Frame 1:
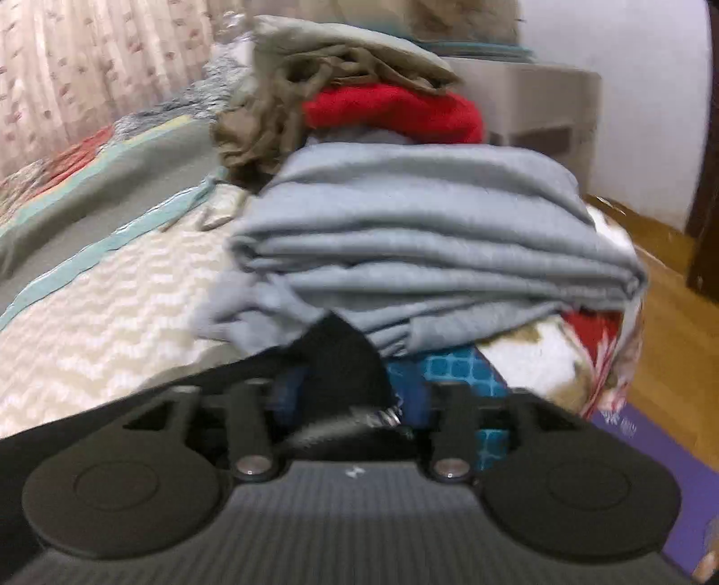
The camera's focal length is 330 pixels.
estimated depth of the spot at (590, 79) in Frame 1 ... 15.3 inches
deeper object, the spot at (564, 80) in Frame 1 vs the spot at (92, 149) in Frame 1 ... The spot at (92, 149) in Frame 1
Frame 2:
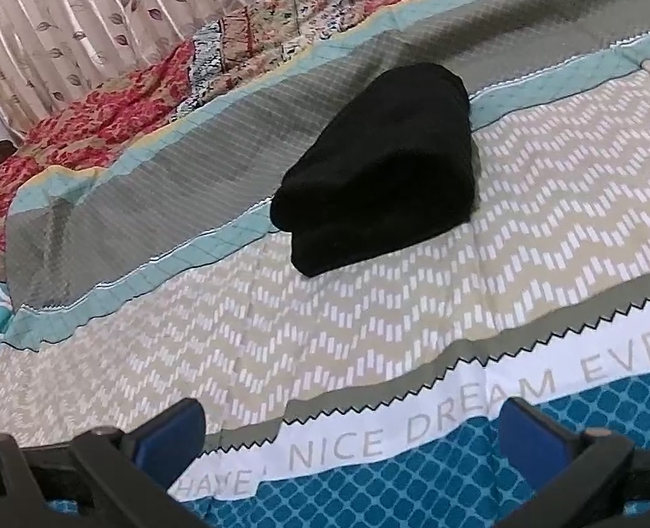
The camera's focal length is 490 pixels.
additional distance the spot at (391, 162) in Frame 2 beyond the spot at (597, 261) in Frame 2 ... 4.5 inches
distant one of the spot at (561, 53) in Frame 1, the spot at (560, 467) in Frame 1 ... The spot at (561, 53) in Frame 1
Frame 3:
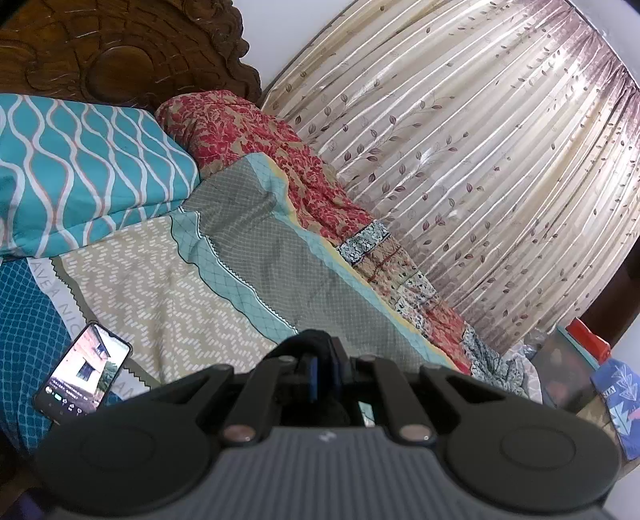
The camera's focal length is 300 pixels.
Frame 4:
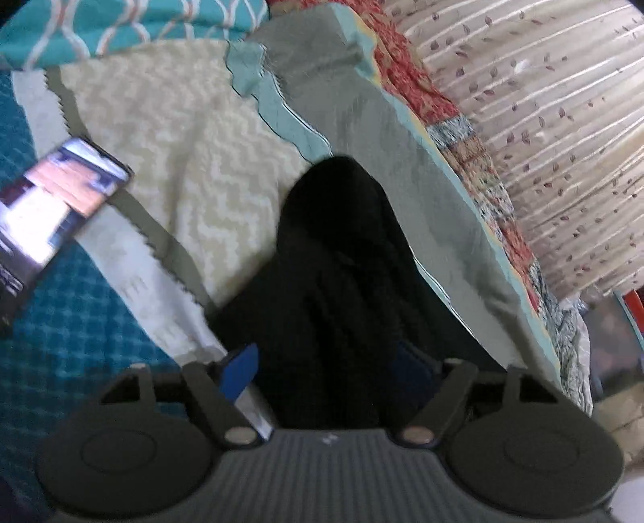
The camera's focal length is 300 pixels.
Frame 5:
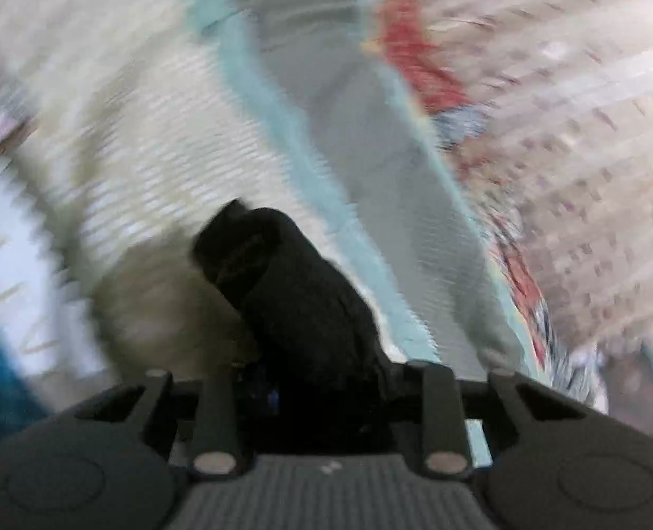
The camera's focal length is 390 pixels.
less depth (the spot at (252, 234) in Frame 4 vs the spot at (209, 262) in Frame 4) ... The spot at (209, 262) in Frame 4
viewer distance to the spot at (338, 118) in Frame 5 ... 21.2 inches
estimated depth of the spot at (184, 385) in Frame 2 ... 17.1 inches
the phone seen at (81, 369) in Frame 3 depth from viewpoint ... 9.8 inches
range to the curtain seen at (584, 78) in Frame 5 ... 39.2 inches
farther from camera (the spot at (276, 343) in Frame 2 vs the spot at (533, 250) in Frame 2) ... The spot at (276, 343) in Frame 2
